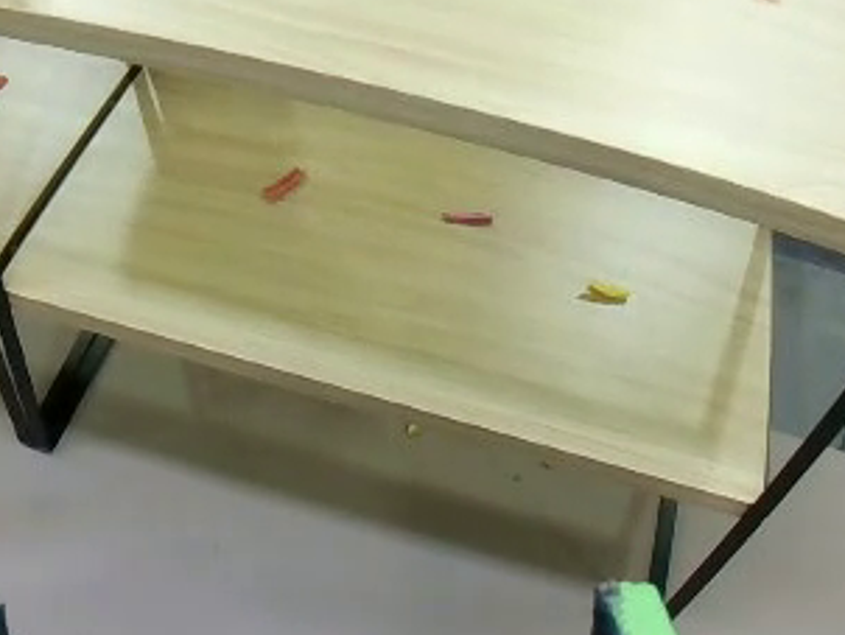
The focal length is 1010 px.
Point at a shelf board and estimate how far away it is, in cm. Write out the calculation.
Location: (342, 292)
Edge pixels: (72, 176), (768, 375)
Size in pixels = √((768 - 72)² + (375 - 176)²) = 724 px
Real size ≈ 39.4 cm
Distance from the camera = focal length · real size / size in pixels = 1010 · 39.4 / 724 = 55.0 cm
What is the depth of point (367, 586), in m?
0.59
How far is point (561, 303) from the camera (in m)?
0.51
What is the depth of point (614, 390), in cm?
47.8
